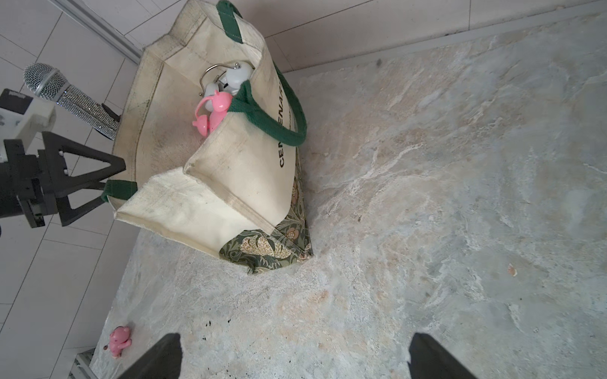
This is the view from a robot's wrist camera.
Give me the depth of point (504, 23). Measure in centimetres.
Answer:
Approximately 37.3 centimetres.
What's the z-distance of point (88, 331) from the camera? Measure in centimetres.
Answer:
Approximately 65.2 centimetres.
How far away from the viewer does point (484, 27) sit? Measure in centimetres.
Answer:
Approximately 38.6 centimetres.
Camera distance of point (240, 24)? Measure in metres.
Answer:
Approximately 0.326 metres.
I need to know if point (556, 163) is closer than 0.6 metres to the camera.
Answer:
Yes.
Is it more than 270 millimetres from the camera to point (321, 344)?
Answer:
Yes.
